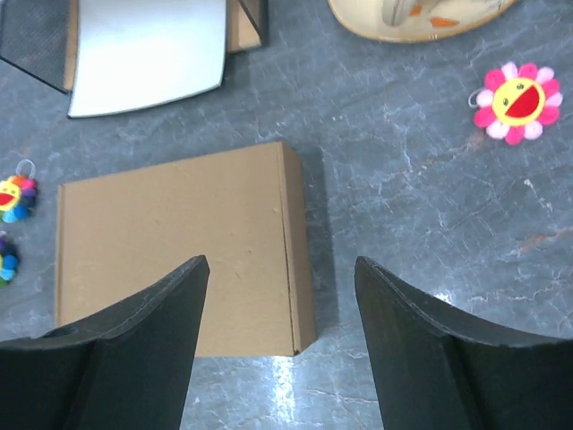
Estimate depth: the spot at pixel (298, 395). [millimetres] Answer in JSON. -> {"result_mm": 335}
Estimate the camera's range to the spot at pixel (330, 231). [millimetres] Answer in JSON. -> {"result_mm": 346}
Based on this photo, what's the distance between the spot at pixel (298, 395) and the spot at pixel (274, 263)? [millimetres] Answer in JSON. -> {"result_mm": 139}
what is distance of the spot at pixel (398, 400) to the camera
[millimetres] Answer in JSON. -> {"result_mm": 95}
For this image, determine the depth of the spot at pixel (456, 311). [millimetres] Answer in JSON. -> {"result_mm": 89}
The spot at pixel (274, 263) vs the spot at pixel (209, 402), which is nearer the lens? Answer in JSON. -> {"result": "spot at pixel (274, 263)"}
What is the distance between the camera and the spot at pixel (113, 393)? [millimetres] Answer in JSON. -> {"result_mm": 69}
